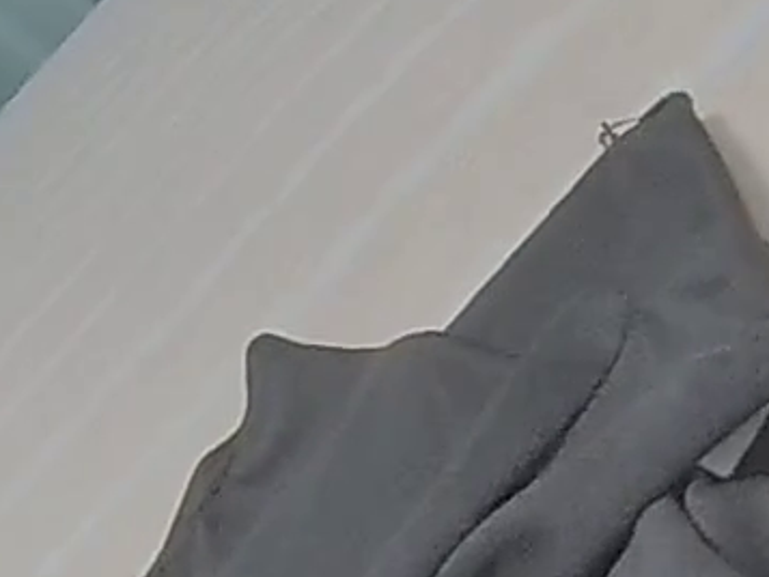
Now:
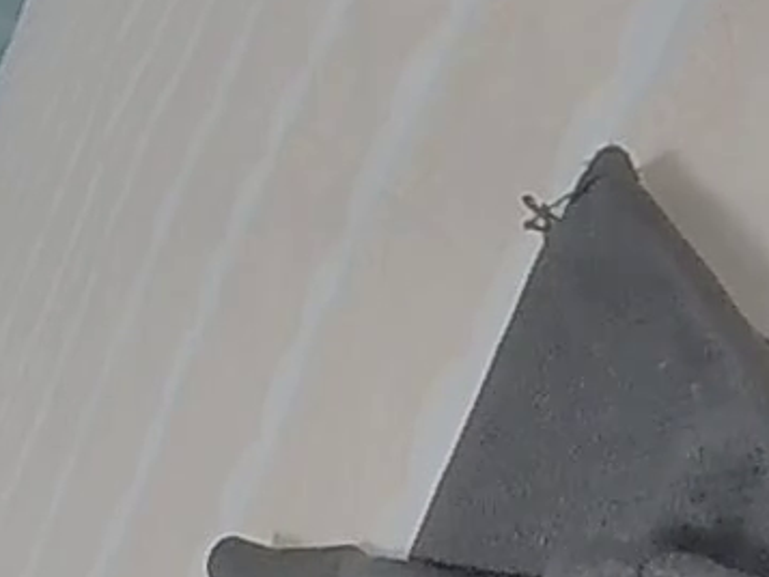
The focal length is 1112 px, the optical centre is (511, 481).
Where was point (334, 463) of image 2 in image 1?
[378, 296]
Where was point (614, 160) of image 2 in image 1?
[681, 99]
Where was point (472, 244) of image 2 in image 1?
[549, 151]
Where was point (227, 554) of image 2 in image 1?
[264, 345]
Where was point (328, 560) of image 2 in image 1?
[354, 358]
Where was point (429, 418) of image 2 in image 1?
[472, 270]
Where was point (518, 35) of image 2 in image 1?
[626, 26]
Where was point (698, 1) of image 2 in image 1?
out of view
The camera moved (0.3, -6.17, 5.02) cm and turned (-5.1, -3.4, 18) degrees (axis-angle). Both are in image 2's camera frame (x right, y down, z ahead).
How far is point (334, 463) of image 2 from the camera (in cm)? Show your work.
Match in image 1: (378, 296)
Lens distortion: small
With the camera's turn undone = (378, 296) rotated by (5.1, 3.4, -18) degrees = (375, 237)
Shift in y = 237 - 463 = -226 px
Pixels from centre = 237 - 481 = -244 px
Depth = (focal length · move down - pixels from centre · move ahead) / shift = (1112 · (-6.17) - (-244) · 5.02) / (-226) = (-6861.04 - (-1224.88)) / (-226) = -5636.16 / (-226) = 24.9 cm
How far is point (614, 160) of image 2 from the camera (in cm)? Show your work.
Match in image 1: (681, 99)
Lens distortion: too large to triangulate
Estimated depth ≈ 17.3 cm
